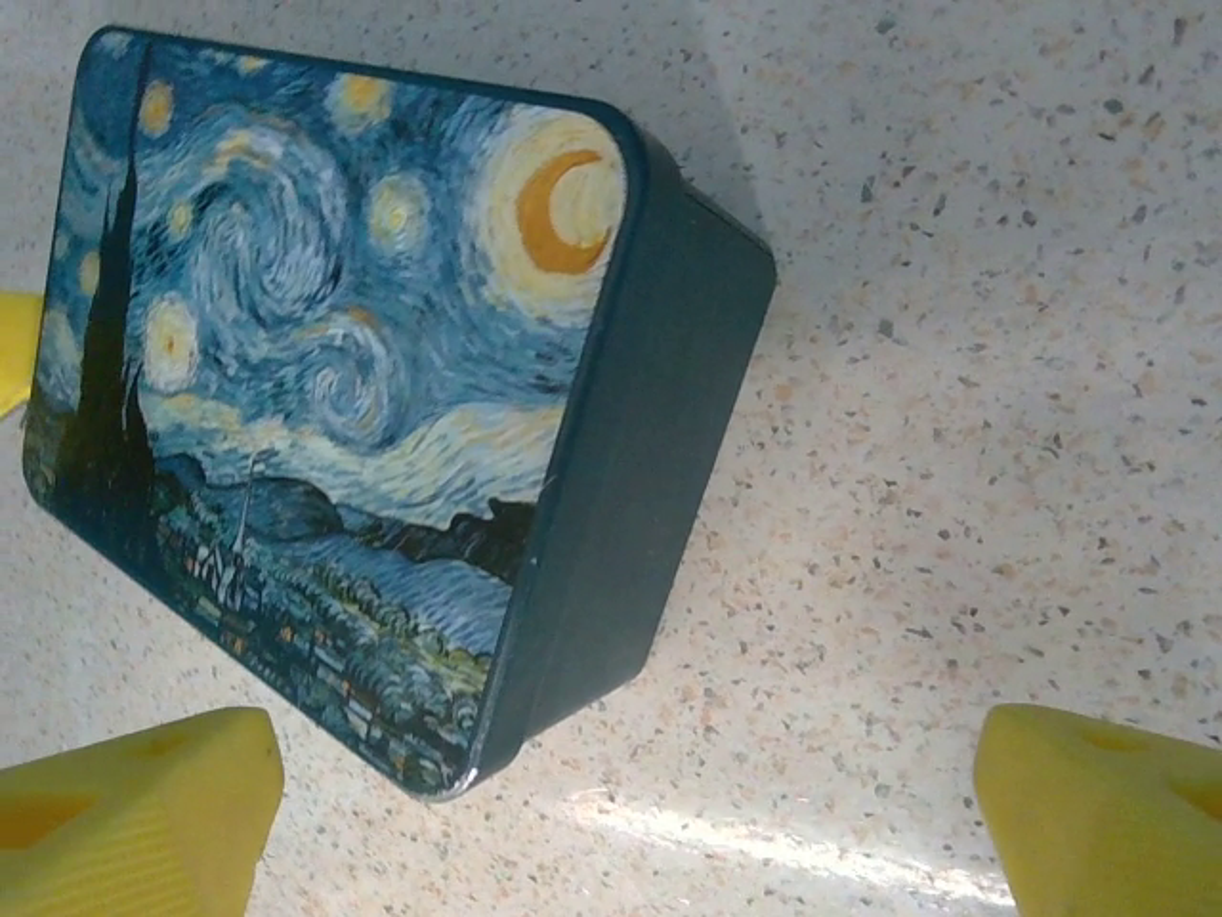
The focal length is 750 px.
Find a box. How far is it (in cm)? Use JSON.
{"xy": [396, 342], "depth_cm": 13.9}
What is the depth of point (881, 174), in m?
0.17
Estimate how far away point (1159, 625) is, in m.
0.14
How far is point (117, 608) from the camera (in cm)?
32.6
